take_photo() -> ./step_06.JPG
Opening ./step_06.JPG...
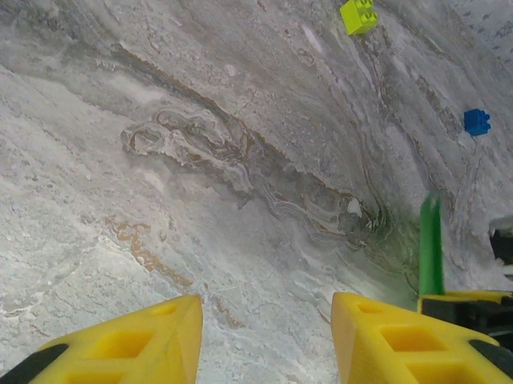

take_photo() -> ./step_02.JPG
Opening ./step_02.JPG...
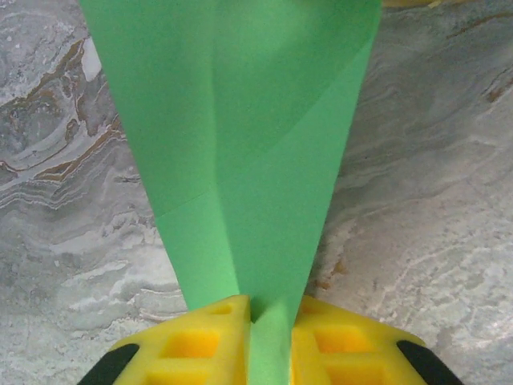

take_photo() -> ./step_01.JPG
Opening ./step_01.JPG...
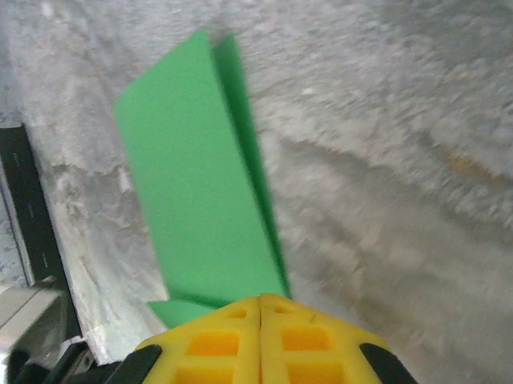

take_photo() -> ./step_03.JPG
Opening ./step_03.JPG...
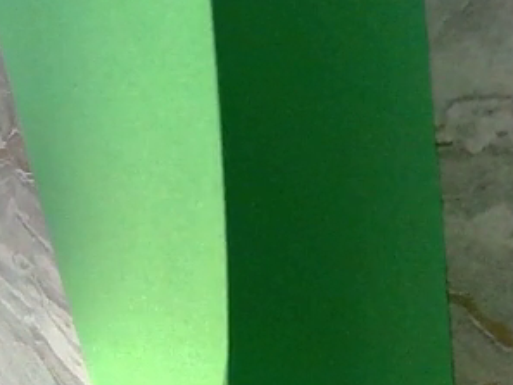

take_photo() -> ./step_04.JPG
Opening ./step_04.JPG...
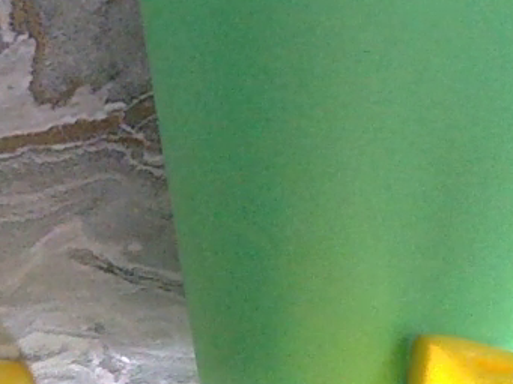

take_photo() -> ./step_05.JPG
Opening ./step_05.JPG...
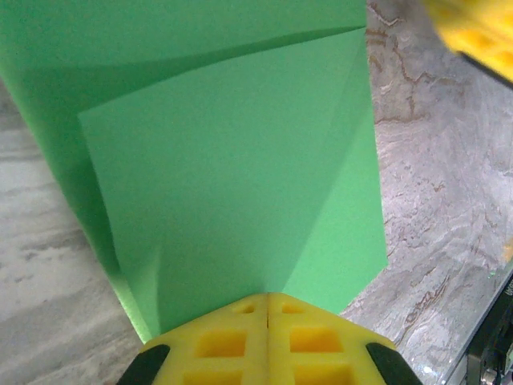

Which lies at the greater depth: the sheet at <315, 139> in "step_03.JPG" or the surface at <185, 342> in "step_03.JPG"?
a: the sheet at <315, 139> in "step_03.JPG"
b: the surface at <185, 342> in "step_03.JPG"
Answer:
b
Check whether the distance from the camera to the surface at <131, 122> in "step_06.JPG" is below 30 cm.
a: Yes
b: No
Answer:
a
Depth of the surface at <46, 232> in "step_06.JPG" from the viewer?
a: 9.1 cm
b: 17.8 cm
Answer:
b
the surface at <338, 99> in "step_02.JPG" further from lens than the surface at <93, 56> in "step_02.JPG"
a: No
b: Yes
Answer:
a
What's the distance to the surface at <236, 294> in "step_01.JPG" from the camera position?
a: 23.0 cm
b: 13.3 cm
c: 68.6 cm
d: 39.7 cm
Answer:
b
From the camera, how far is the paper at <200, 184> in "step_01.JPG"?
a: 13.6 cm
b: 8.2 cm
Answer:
a
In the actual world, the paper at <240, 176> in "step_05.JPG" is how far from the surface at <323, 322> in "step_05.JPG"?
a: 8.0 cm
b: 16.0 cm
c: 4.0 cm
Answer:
c
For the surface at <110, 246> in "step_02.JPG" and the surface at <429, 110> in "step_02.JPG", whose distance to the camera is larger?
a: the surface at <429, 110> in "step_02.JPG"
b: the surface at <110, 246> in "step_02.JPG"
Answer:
b
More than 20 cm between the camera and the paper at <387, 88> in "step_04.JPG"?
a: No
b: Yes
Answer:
a
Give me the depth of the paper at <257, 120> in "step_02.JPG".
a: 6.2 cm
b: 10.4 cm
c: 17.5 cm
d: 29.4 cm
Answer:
b
